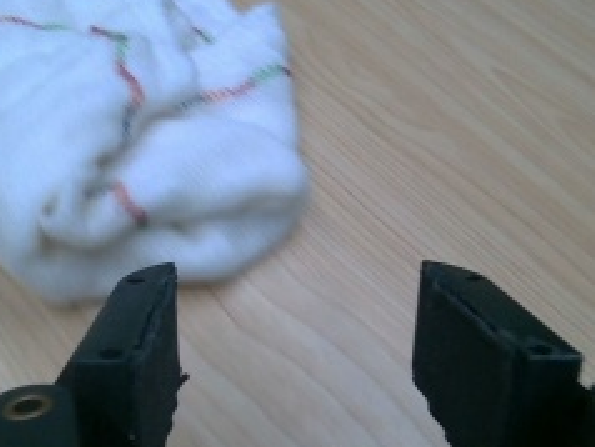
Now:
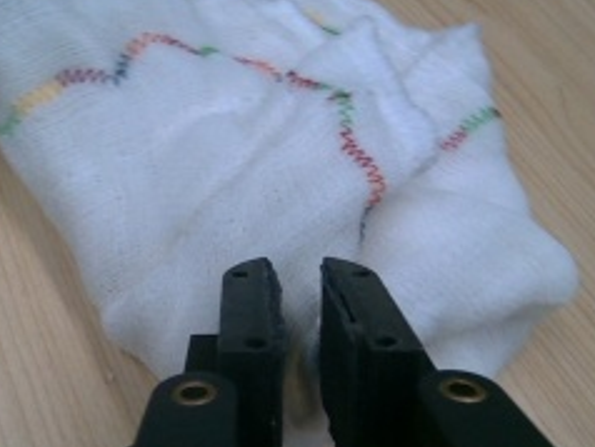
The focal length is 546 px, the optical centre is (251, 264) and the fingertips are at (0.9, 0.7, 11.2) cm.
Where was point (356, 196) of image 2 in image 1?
[119, 100]
